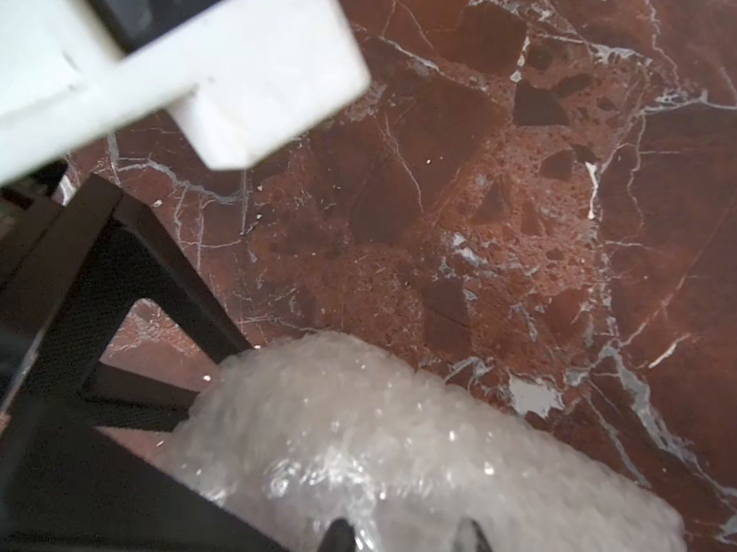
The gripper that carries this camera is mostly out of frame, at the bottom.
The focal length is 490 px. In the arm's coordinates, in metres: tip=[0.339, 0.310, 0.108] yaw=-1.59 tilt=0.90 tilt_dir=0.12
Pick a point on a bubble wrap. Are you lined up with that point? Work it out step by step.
Bubble wrap: pixel (321, 435)
Where the gripper would land, going straight down: (413, 535)
Offset right in the image ≈ -0.022 m
Offset up in the image ≈ 0.020 m
Image right, in the arm's axes = (cos(yaw), sin(yaw)) = (cos(-1.59), sin(-1.59)) = (-0.019, -1.000)
Image up, in the arm's axes = (-sin(yaw), cos(yaw)) = (1.000, -0.019)
Move = offset right × image right + offset up × image up = -0.022 × (-0.019, -1.000) + 0.020 × (1.000, -0.019) = (0.020, 0.022) m
Target = tip + move = (0.339, 0.310) + (0.020, 0.022) = (0.359, 0.332) m
Length of the move = √(0.020² + 0.022²) = 0.030 m
Lined up (within 0.02 m)? 0.030 ≥ 0.02, so no
